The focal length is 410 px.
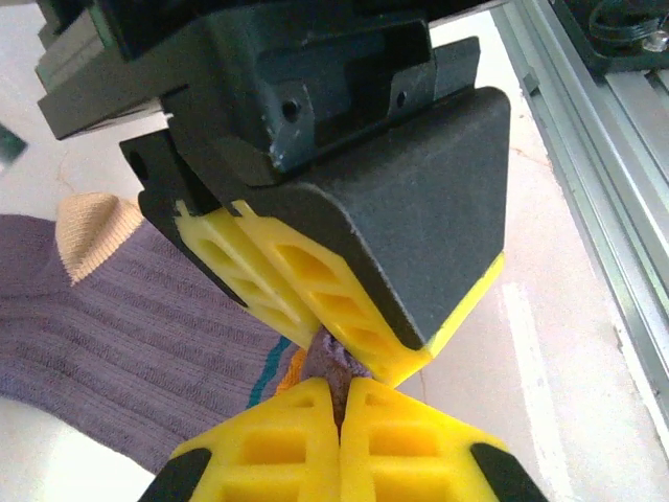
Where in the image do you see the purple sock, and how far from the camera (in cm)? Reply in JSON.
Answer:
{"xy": [127, 335], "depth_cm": 16.8}

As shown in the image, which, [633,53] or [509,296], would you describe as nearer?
[509,296]

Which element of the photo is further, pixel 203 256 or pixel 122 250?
pixel 122 250

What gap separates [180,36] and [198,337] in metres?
0.14

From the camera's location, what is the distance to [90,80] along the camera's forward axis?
0.07 metres

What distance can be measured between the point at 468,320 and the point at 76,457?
155mm

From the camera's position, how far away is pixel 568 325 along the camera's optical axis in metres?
0.16

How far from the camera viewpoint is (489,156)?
0.249ft

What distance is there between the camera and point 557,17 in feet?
0.92

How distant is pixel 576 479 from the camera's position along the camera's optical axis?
132 millimetres

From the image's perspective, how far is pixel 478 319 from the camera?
0.17 meters

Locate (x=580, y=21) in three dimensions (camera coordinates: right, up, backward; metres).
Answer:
(0.162, 0.150, -0.267)

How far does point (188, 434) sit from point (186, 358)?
0.092 feet

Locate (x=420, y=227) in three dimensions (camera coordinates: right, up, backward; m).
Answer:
(0.013, 0.003, -0.061)

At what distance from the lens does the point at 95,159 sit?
9.11 inches

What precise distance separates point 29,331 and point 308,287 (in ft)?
0.52

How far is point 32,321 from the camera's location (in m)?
0.17
